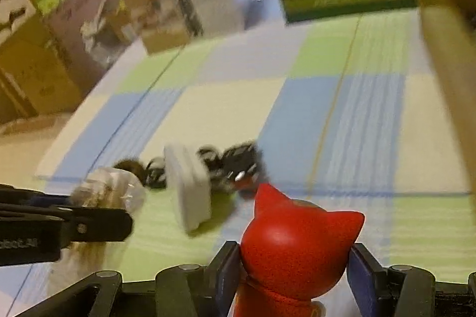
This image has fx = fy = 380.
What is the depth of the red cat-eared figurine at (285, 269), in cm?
14.0
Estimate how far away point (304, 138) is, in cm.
37.8
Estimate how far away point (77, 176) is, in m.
0.43
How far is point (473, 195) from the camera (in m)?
0.28
